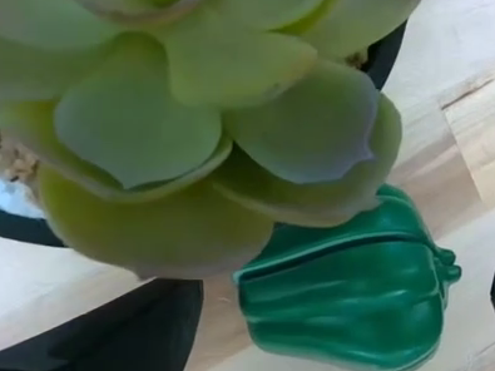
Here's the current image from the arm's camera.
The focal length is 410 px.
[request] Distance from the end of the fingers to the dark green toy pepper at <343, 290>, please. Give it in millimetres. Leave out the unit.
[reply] 16
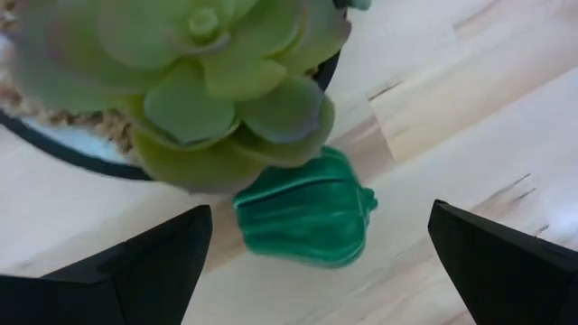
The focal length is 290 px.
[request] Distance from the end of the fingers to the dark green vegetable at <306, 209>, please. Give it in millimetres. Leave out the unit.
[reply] 6
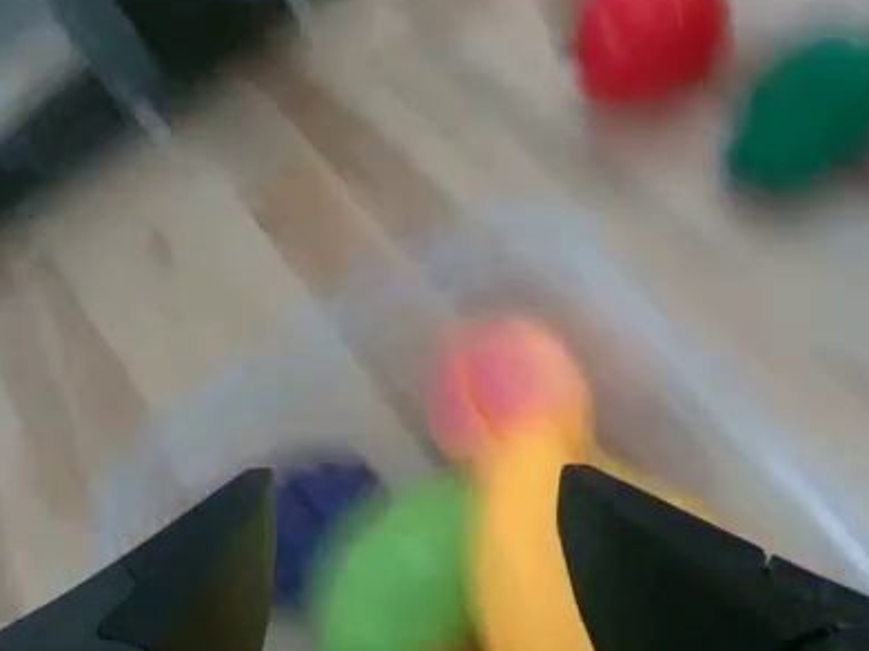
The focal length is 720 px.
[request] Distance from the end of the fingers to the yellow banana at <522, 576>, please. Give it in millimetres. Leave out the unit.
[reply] 78
